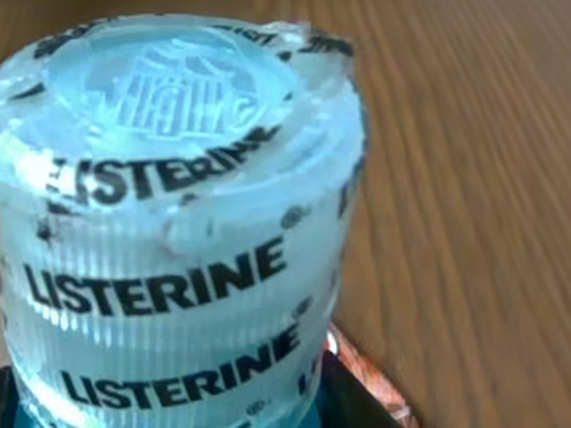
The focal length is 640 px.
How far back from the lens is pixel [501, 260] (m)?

Roughly 0.316 m from the viewpoint.

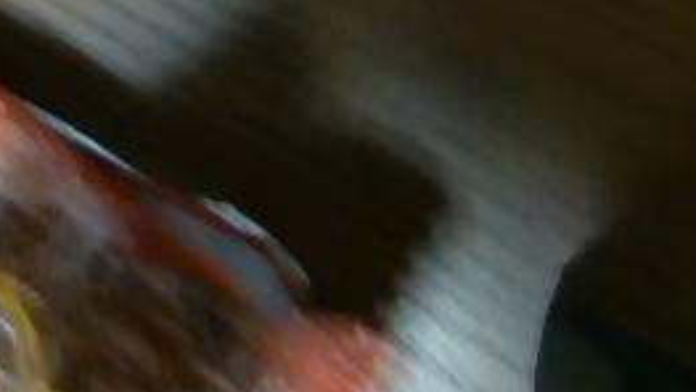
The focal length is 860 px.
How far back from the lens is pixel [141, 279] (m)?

Roughly 0.098 m from the viewpoint.

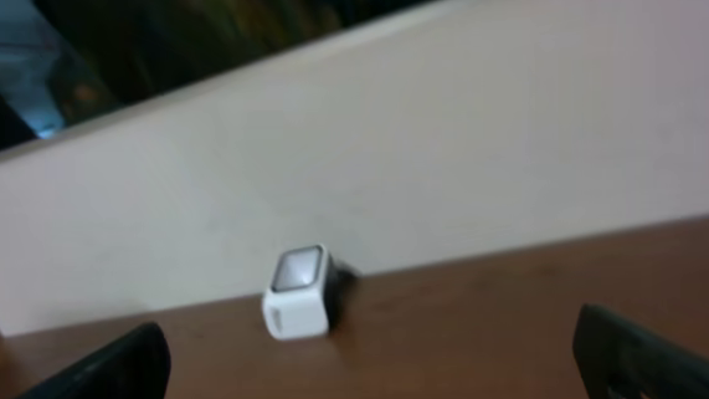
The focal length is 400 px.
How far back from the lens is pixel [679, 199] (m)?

Roughly 0.547 m from the viewpoint.

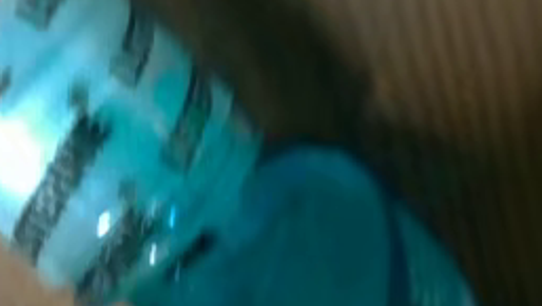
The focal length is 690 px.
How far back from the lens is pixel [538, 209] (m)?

Roughly 0.133 m from the viewpoint.

